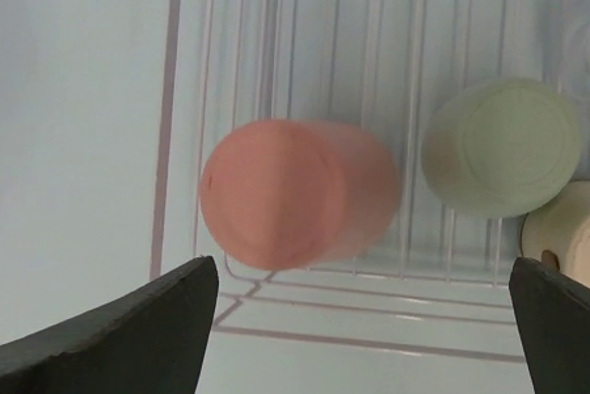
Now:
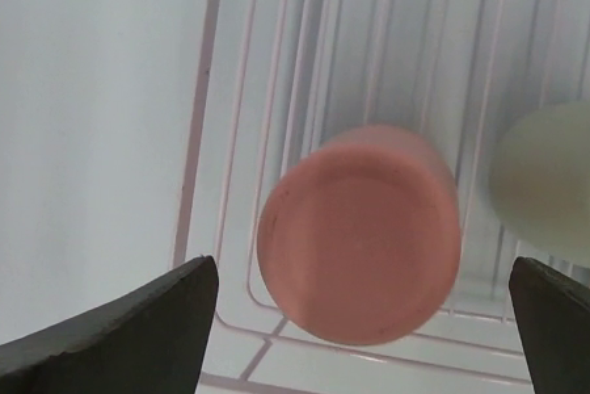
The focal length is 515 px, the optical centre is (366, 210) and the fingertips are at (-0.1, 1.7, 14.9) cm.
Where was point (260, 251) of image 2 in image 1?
[202, 208]
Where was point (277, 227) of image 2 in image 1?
[212, 188]
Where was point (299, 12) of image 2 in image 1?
[260, 37]
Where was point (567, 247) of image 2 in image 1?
[459, 196]
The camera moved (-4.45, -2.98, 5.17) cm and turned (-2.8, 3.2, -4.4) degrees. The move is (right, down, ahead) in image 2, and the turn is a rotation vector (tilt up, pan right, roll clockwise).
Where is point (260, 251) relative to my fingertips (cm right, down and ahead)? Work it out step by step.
In image 1: (202, 208)
Lens distortion: small
Without the rotation = (202, 208) rotated by (2.8, -3.2, 4.4) degrees = (171, 169)
Disparity in x = 171 - 260 = -89 px
Pixels from centre = 171 - 366 = -195 px
Depth = (focal length × move right - pixels from centre × move ahead) / disparity = (515 × (-4.45) - (-195) × 5.17) / (-89) = (-2291.75 - (-1008.15)) / (-89) = -1283.6 / (-89) = 14.4 cm
Right of the camera = (x - centre x) × depth / focal length = (260 - 366) × 14.4 / 515 = -3.0 cm
Down from the camera = (y - centre y) × depth / focal length = (251 - 210) × 14.4 / 515 = 1.1 cm
Offset = (right, down, depth) - fingertips = (-3.0, 1.1, 14.4) - (-0.1, 1.7, 14.9) = (-2.9, -0.6, -0.5) cm
Between the fingers? maybe
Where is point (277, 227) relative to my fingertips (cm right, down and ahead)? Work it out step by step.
In image 1: (212, 188)
Lens distortion: small
Without the rotation = (212, 188) rotated by (2.8, -3.2, 4.4) degrees = (183, 149)
Disparity in x = 183 - 277 = -94 px
Pixels from centre = 183 - 366 = -183 px
Depth = (focal length × move right - pixels from centre × move ahead) / disparity = (515 × (-4.45) - (-183) × 5.17) / (-94) = (-2291.75 - (-946.11)) / (-94) = -1345.64 / (-94) = 14.3 cm
Right of the camera = (x - centre x) × depth / focal length = (277 - 366) × 14.3 / 515 = -2.5 cm
Down from the camera = (y - centre y) × depth / focal length = (227 - 210) × 14.3 / 515 = 0.5 cm
Offset = (right, down, depth) - fingertips = (-2.5, 0.5, 14.3) - (-0.1, 1.7, 14.9) = (-2.4, -1.2, -0.6) cm
Between the fingers? maybe
